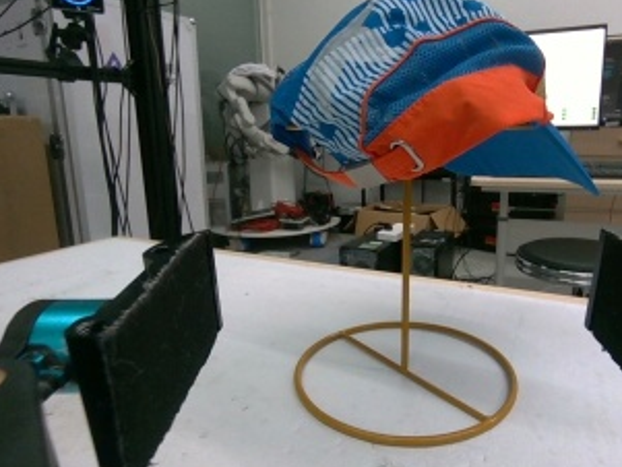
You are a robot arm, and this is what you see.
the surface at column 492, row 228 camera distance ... 2.7 meters.
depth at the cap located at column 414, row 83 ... 0.2 meters.
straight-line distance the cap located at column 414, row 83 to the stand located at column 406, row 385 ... 0.2 meters.
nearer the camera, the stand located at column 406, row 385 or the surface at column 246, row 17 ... The stand located at column 406, row 385.
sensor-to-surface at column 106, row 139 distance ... 1.4 meters.
